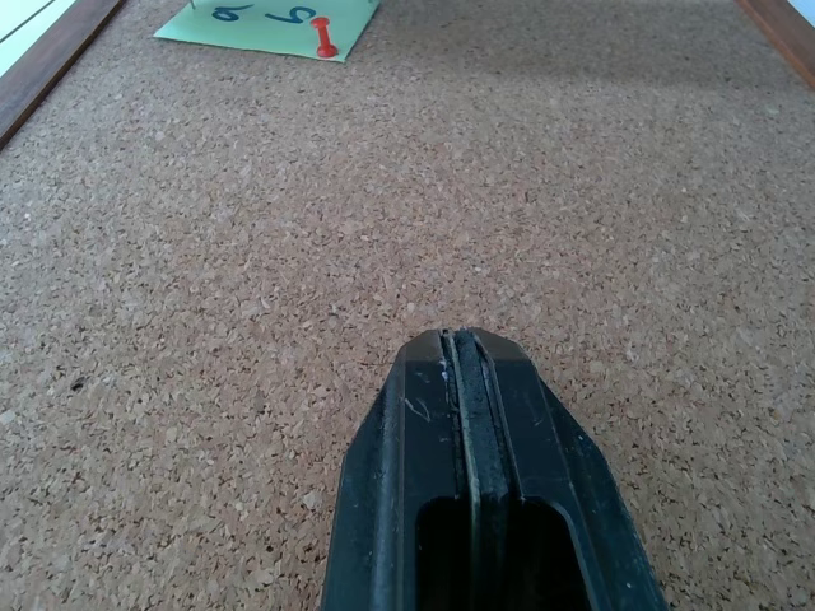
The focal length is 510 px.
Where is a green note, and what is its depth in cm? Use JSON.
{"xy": [273, 26], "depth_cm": 19.7}
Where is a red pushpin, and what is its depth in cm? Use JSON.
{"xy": [326, 50], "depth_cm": 18.3}
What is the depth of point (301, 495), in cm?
9.2
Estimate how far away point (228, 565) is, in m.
0.084
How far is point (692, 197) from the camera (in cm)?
14.1
